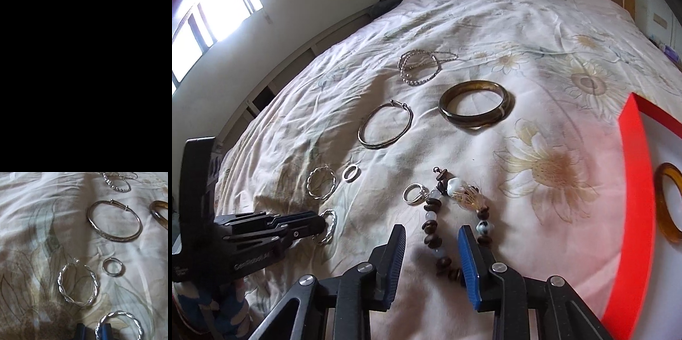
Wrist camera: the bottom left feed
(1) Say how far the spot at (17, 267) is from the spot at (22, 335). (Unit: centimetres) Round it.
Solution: 5 cm
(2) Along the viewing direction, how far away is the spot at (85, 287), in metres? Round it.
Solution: 0.12 m
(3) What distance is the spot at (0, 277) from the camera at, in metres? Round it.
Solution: 0.10 m
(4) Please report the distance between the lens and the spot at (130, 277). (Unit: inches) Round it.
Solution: 5 in
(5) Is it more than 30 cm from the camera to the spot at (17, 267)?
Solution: no
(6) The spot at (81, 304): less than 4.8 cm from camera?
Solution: no
